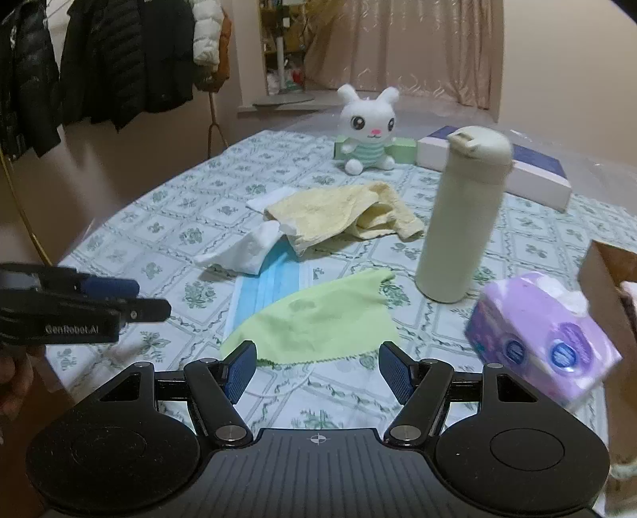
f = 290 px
what is distance of the white plush bunny at (368, 128) to the camera
(in meters) Just the number.
0.515
What's the distance to the tall cream bottle at (461, 215) from the camera position, in meters? Just the number.
0.245
Guess how far the yellow towel at (342, 215) is from the lens. (in meters) Just the number.
0.383
please estimate depth for the green cloth at (318, 319)
(in meters) Just the number.
0.283
At what distance from the camera does the white sock at (242, 250) appear, in meters? Just the number.
0.333
